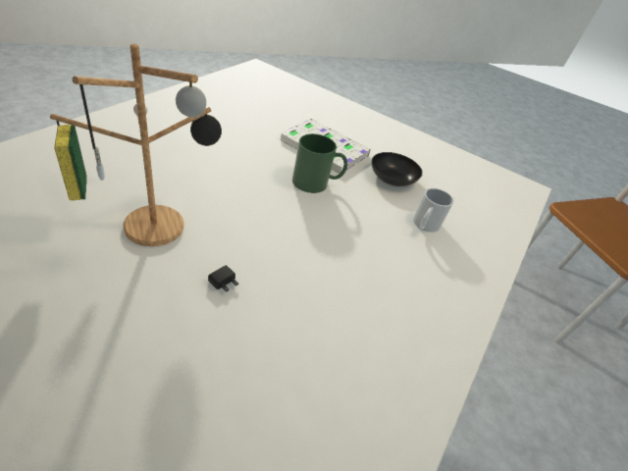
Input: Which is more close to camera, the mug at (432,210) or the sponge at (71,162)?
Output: the sponge
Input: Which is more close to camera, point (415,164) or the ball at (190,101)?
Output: the ball at (190,101)
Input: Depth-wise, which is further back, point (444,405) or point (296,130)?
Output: point (296,130)
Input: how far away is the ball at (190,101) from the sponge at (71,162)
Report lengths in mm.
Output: about 246 mm
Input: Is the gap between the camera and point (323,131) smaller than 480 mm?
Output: no
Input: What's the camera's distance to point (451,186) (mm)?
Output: about 1129 mm
